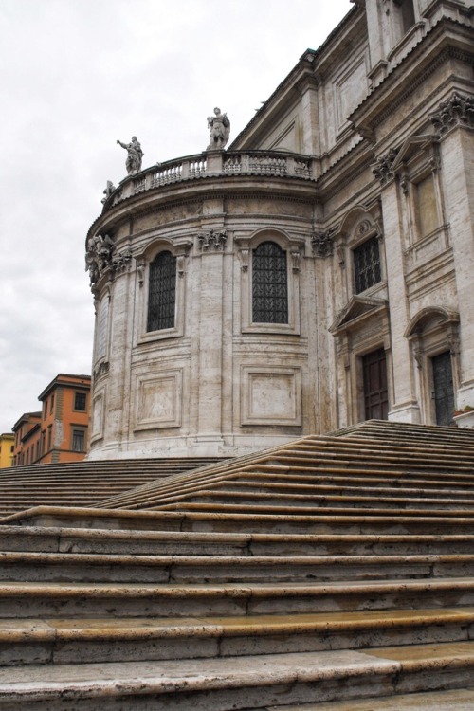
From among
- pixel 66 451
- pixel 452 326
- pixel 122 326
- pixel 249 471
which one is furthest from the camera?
pixel 66 451

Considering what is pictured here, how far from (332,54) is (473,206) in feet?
35.3

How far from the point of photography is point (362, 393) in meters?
19.5

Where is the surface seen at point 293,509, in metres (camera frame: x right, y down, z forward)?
(0.55, 1.50, 6.51)

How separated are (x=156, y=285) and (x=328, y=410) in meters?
7.24

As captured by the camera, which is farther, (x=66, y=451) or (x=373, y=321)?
(x=66, y=451)

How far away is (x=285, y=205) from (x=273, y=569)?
1852 centimetres

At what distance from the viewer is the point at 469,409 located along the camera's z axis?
13328mm

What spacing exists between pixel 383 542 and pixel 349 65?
66.1ft

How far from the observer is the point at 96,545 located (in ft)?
15.3

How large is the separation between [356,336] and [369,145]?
18.0 feet

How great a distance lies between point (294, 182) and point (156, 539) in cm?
1850

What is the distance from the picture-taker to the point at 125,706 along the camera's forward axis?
9.64 ft

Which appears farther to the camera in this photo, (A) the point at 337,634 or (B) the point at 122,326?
(B) the point at 122,326

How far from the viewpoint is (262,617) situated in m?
4.13

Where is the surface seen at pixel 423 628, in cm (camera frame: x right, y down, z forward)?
(116, 170, 416)

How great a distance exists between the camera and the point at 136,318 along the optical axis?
22656 mm

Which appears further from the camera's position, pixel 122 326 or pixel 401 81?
pixel 122 326

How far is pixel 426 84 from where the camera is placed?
641 inches

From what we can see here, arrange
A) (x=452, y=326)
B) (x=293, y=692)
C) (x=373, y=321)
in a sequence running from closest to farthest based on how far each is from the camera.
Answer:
(x=293, y=692) → (x=452, y=326) → (x=373, y=321)

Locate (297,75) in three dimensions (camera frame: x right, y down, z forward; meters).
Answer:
(2.18, -10.12, 24.17)

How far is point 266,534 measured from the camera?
562 centimetres

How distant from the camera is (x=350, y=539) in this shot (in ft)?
18.2
